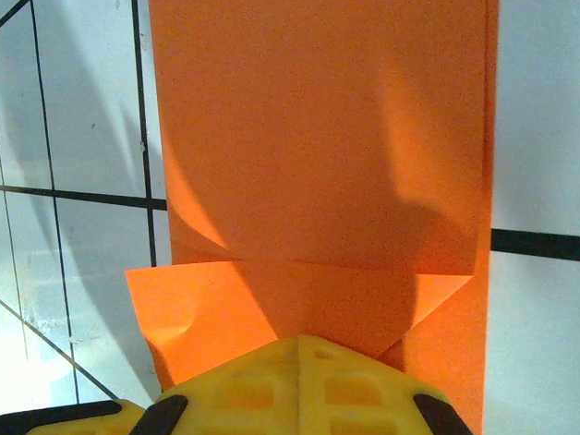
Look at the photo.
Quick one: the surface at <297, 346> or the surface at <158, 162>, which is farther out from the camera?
the surface at <158, 162>
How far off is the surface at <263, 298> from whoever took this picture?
0.097 metres
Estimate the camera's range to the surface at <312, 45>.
0.082 metres
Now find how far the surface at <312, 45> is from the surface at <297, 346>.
0.068 metres
